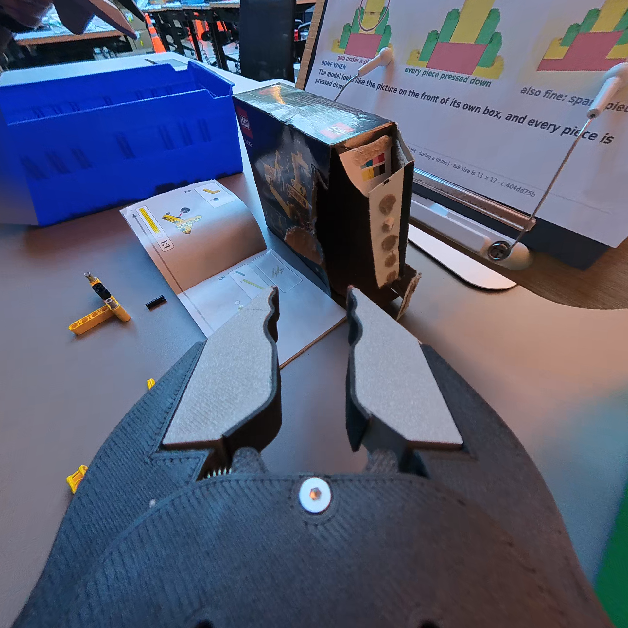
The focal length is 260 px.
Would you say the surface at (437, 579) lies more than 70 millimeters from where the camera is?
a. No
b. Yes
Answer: a.
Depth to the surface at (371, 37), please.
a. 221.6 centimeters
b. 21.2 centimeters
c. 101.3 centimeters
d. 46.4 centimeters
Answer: b.
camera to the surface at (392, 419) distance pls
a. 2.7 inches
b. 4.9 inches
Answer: a.
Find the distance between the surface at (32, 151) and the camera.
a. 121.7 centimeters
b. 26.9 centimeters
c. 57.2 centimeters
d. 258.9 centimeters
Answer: b.
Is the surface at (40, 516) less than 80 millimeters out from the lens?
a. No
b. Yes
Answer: a.
